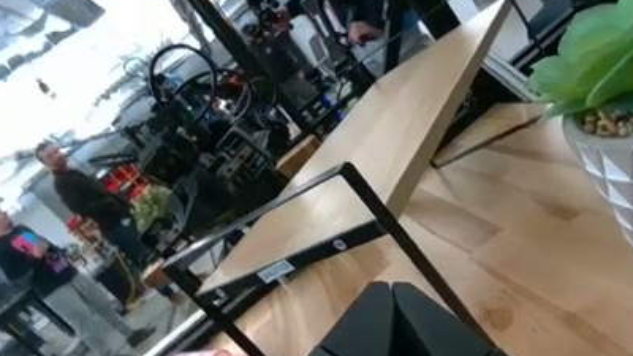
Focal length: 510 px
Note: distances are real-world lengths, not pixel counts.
Q1. Let me check the distance from the spot at pixel [16, 48] to the spot at pixel [388, 27]. No need to be exact.
A1. roughly 179in

Q2. Can you tell how far the spot at pixel [442, 318] is from the camera? No need to be exact.
A2. roughly 3in

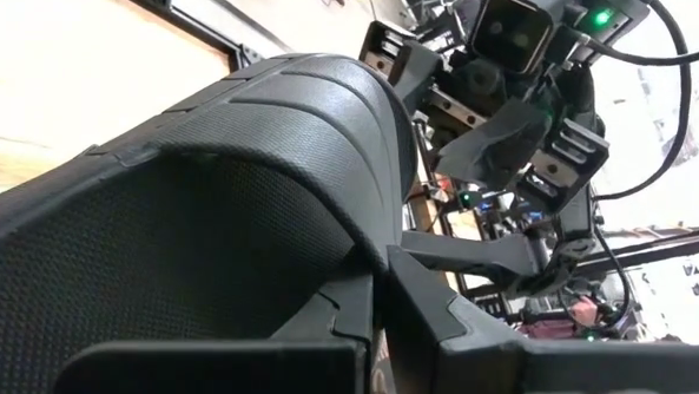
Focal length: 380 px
Q3. Let me check the distance from the spot at pixel [340, 280] to the spot at pixel [173, 35]. No need to be exact.
A3. roughly 23in

Q4. Can you tell how far the spot at pixel [173, 35] is from the camera? No need to be exact.
A4. roughly 21in

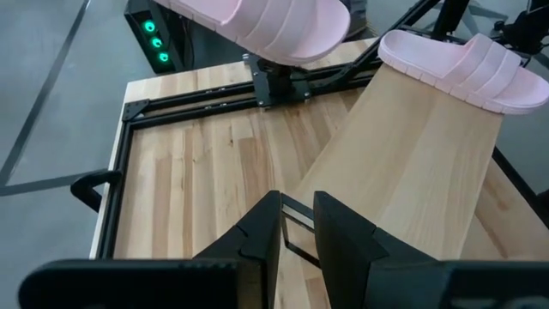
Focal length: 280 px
Q5. Let me check the distance from the spot at pixel [69, 74] to the spot at pixel [117, 202]. No need to be exact.
A5. roughly 96in

Q6. Can you tell how far the spot at pixel [369, 186] is from the camera? No need to be exact.
A6. roughly 14in

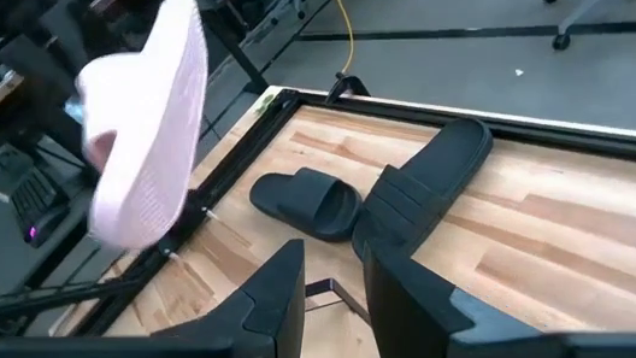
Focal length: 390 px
Q7. Let me check the distance from the spot at pixel [47, 299] to the spot at pixel [436, 115]. No need to be exact.
A7. roughly 28in

Q8. Can you tell how far the spot at pixel [353, 131] is from the camera? No need to be exact.
A8. roughly 28in

